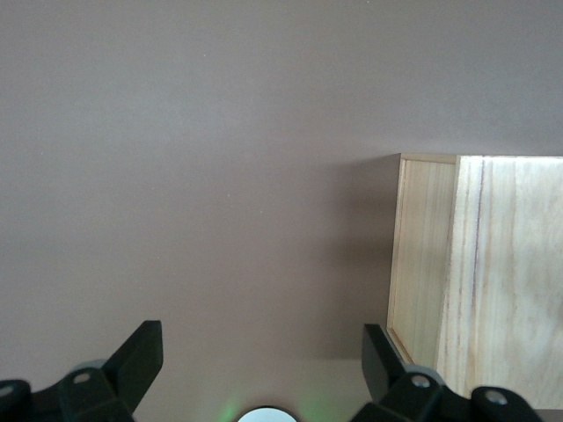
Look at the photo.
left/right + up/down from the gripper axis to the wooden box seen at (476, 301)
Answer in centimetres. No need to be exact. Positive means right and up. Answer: [26, -7]
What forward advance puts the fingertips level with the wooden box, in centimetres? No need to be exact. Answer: 27
